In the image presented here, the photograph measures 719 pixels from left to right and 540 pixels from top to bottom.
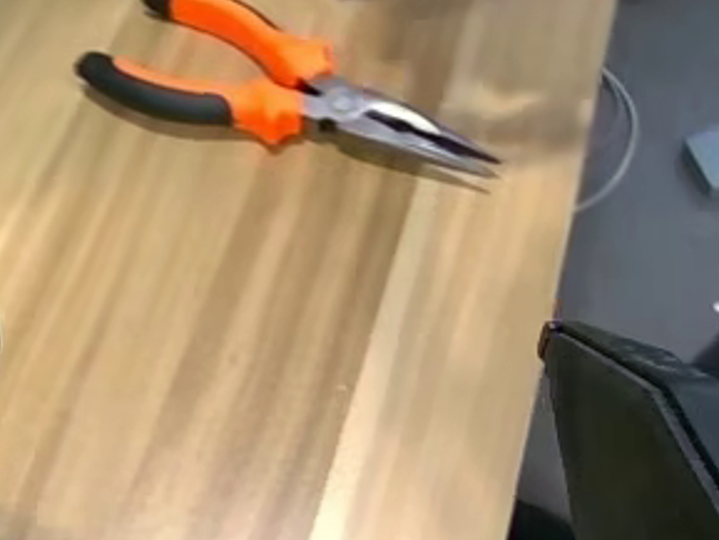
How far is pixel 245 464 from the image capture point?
29.7 cm

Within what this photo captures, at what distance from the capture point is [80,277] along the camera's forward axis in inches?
13.05

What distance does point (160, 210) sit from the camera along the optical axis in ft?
1.138

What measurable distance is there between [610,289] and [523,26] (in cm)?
68.8

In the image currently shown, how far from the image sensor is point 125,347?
317 mm

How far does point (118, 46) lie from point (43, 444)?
17.2cm

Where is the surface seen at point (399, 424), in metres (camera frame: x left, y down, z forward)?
(-0.011, 0.047, 0.305)

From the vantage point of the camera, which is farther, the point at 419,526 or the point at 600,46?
the point at 600,46

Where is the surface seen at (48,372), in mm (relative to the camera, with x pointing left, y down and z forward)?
(103, 33, 312)

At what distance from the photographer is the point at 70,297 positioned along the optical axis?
32.7 centimetres

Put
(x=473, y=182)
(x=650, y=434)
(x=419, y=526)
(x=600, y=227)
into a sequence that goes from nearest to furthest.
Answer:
(x=650, y=434), (x=419, y=526), (x=473, y=182), (x=600, y=227)

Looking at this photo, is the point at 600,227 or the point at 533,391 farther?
the point at 600,227

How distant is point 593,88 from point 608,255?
71.4 centimetres

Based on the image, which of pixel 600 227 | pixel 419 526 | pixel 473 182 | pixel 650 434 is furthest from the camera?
pixel 600 227

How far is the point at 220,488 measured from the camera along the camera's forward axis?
0.961 ft

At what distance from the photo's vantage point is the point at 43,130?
1.199ft

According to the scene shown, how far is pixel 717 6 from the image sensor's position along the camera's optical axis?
4.207 feet

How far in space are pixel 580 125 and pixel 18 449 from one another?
227mm

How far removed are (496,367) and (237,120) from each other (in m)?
0.127

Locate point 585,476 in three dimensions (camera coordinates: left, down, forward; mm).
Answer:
(-26, 24, 118)

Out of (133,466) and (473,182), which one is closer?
(133,466)

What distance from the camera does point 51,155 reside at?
14.15 inches

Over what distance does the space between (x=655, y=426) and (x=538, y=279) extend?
23.4 cm
